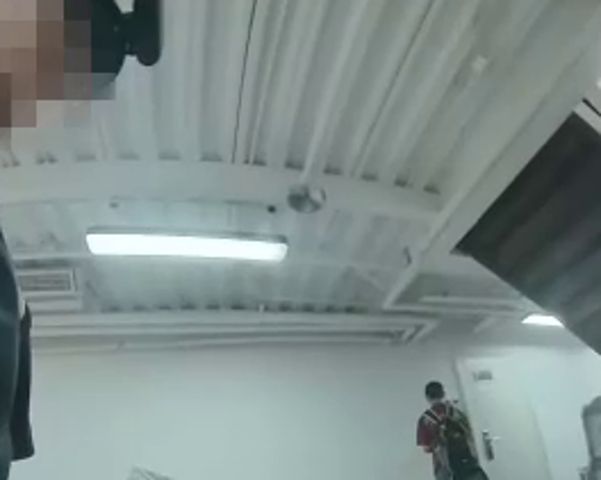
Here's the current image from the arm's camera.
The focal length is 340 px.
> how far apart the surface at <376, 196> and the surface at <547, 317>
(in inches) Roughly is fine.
~115 in
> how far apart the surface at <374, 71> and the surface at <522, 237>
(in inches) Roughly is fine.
~61 in
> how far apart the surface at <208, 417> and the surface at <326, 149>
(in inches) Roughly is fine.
~88 in
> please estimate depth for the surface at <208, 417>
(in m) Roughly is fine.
The depth is 2.58 m.
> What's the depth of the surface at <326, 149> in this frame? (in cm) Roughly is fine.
Roughly 214 cm from the viewpoint.
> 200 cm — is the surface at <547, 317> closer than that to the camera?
No
